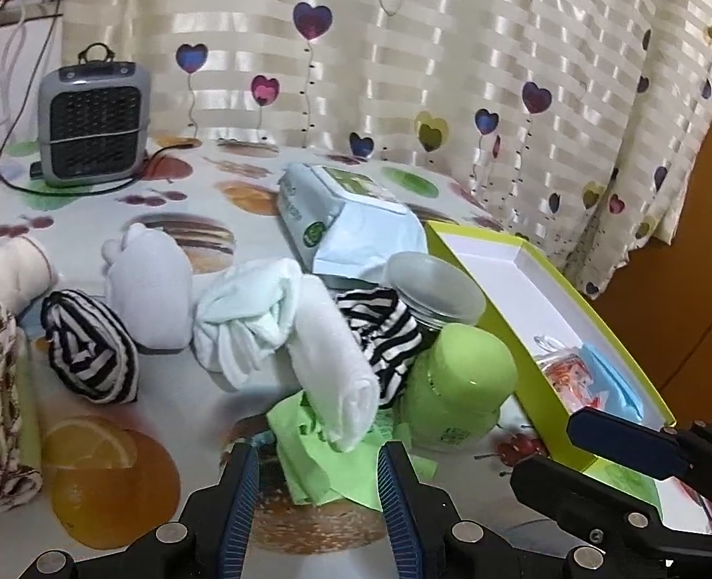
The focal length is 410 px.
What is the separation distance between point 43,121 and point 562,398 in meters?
0.513

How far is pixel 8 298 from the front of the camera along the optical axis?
18.0 cm

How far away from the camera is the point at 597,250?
941 mm

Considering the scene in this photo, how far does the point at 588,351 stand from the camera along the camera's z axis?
0.309 metres

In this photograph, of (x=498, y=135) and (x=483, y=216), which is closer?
(x=483, y=216)

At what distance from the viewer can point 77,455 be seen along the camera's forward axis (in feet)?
0.502

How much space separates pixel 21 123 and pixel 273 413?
0.649 metres

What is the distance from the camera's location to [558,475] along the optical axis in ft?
0.366

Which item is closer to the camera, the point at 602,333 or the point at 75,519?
the point at 75,519

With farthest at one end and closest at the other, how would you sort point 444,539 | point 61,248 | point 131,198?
point 131,198, point 61,248, point 444,539

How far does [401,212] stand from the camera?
32.6 cm

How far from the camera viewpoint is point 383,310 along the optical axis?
24.3 cm

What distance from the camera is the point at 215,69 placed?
51.5 cm

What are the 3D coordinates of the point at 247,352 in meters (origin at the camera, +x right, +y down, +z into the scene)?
(-0.058, 0.033, 0.211)

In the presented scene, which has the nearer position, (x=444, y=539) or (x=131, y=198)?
(x=444, y=539)

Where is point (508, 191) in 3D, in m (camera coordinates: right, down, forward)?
(0.334, -0.220, 0.846)

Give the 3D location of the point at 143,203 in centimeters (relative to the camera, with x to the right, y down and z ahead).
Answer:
(-20.2, -9.0, 35.6)

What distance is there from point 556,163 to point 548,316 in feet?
1.819

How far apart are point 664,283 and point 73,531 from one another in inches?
46.63

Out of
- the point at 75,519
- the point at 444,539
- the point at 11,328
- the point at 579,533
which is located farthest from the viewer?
the point at 11,328

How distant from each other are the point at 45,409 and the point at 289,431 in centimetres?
13.3

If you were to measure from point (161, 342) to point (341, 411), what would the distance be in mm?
106

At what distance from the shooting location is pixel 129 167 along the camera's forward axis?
1.244 feet
